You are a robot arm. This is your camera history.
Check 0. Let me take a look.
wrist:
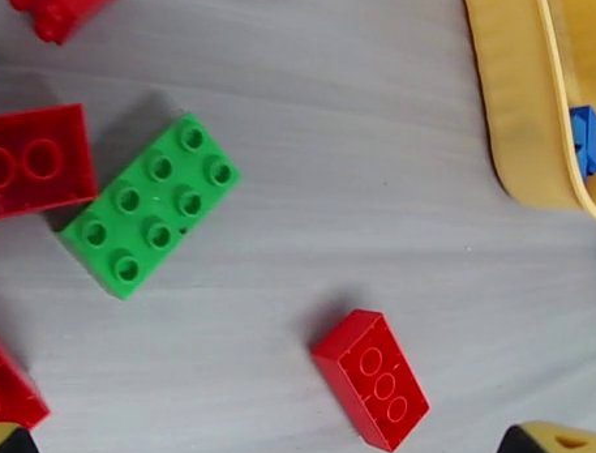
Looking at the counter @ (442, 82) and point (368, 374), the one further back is the counter @ (442, 82).
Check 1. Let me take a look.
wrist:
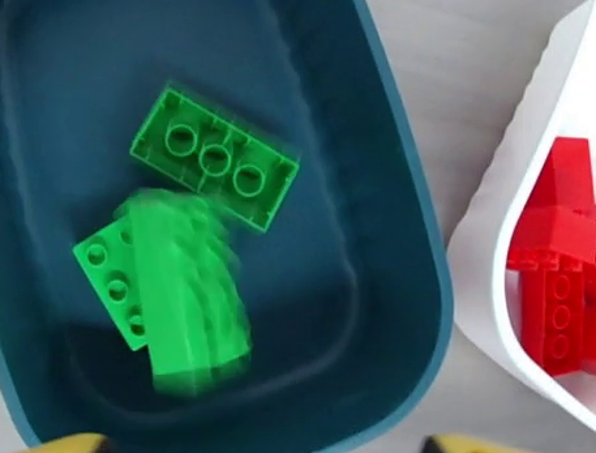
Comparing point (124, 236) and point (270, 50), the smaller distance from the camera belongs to point (124, 236).
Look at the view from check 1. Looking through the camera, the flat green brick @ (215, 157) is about 21.6 centimeters away.
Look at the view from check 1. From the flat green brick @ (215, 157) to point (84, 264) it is 6.7 centimeters.
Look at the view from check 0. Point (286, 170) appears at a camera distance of 23.7 centimeters.
